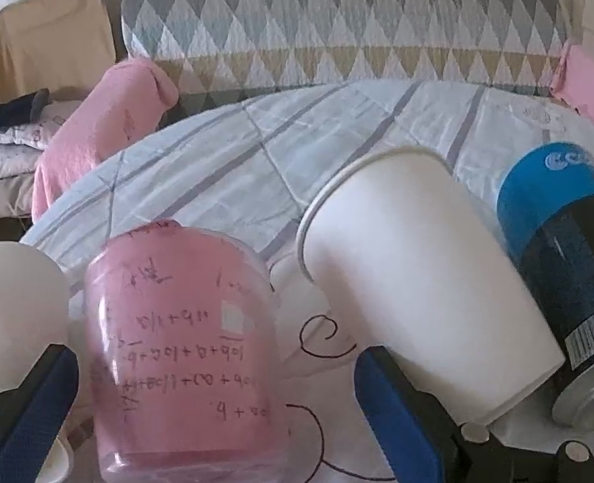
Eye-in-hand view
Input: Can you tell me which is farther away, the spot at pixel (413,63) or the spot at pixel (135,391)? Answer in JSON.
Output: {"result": "spot at pixel (413,63)"}
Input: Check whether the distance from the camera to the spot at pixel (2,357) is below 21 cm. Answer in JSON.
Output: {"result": true}
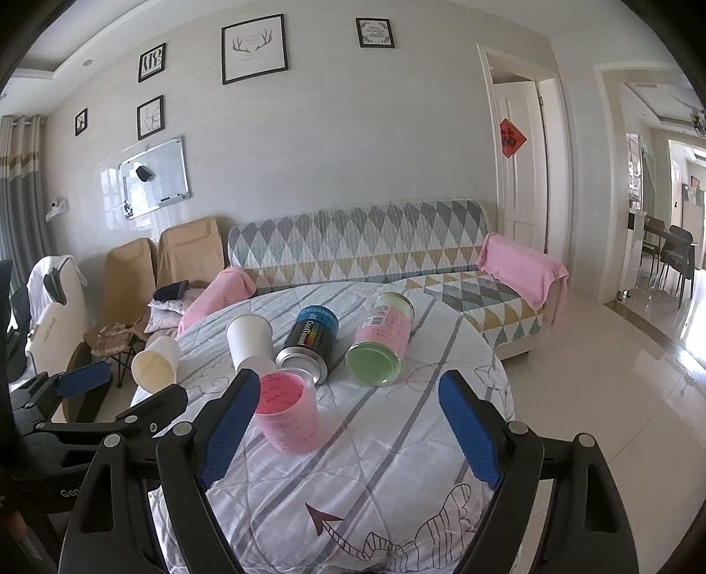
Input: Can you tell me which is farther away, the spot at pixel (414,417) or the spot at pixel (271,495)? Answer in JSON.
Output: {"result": "spot at pixel (414,417)"}
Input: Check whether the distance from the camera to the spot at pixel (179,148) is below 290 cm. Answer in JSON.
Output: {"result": true}
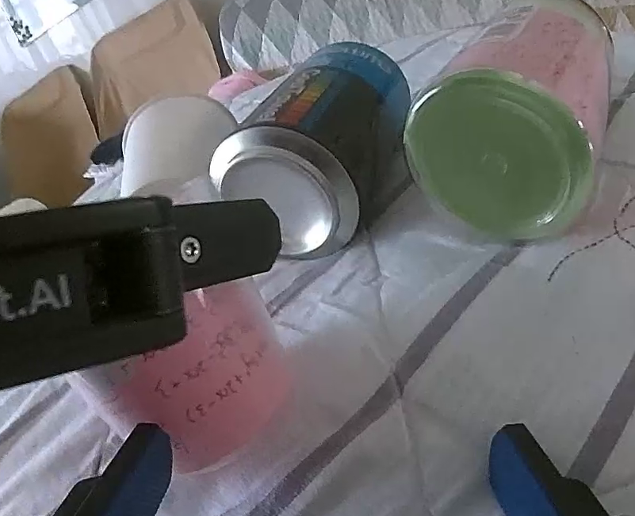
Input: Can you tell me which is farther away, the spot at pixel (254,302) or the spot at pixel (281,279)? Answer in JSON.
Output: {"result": "spot at pixel (281,279)"}
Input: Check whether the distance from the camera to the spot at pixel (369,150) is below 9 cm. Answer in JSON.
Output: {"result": false}
